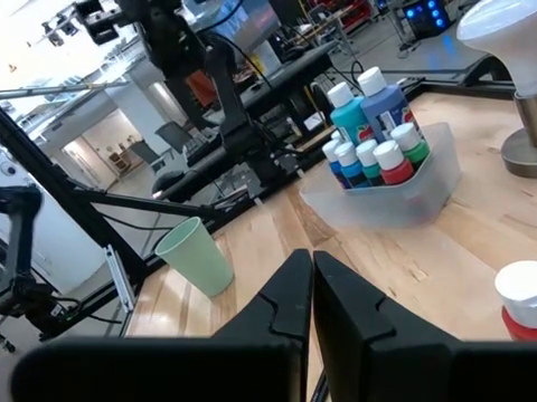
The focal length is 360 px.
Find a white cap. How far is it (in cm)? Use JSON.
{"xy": [527, 284], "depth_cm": 17.5}
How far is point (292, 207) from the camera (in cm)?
66.6
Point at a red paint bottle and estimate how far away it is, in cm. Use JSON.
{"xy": [397, 171], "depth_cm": 39.2}
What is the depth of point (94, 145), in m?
4.528
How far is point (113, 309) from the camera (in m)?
0.751
